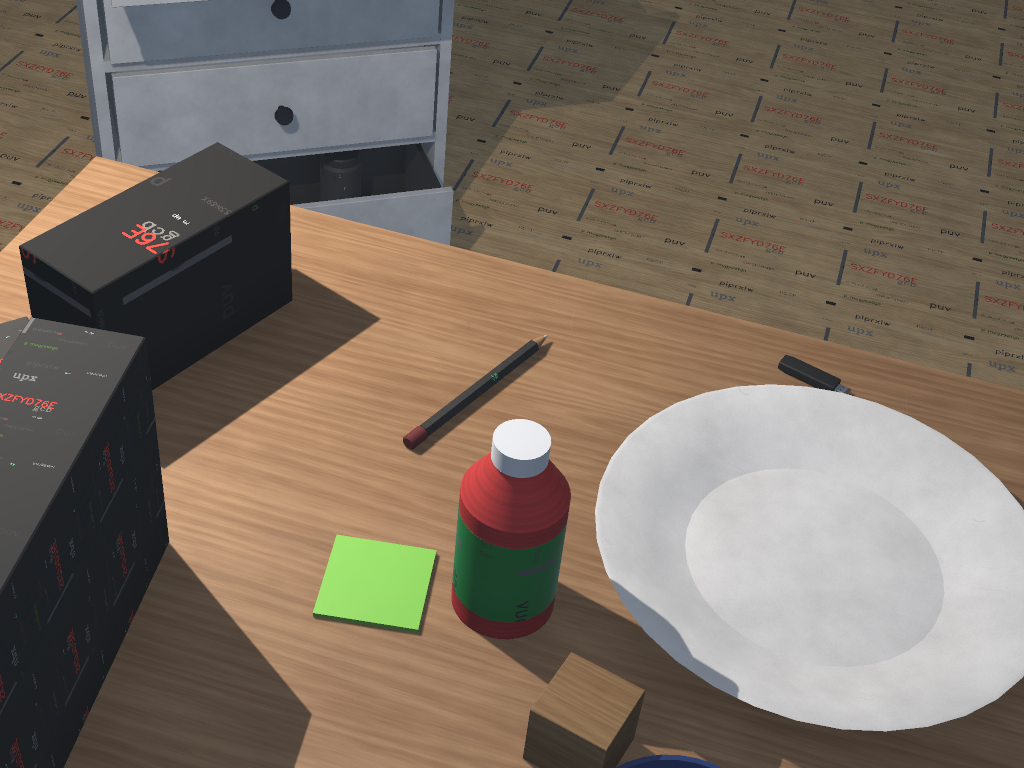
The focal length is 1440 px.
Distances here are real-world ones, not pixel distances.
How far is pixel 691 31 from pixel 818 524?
222.1 cm

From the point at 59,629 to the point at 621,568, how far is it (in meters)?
0.308

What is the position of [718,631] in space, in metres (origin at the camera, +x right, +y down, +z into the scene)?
(0.116, 0.138, 0.805)

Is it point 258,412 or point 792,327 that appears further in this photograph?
point 792,327

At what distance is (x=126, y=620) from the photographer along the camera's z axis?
2.542 feet

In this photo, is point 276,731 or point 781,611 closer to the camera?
point 276,731

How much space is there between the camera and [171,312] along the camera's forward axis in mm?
900

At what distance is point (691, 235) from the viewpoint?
2.406m

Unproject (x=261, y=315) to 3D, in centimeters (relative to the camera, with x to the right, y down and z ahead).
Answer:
(-17.0, -4.7, 97.9)

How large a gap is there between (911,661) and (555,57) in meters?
2.167

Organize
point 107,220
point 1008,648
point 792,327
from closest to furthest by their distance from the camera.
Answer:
point 1008,648, point 107,220, point 792,327

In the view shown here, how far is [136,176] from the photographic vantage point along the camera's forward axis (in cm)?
109.7

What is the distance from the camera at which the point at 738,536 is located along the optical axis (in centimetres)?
86.5

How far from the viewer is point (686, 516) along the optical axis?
2.861ft

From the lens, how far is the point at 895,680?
0.788m

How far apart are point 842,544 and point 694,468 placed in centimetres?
10.1

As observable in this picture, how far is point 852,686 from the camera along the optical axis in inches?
30.78
